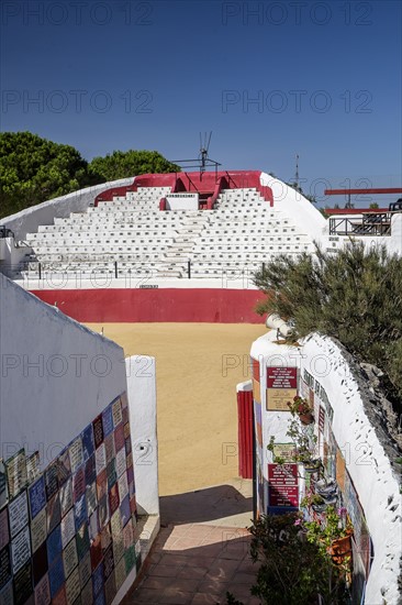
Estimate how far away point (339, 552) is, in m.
3.506
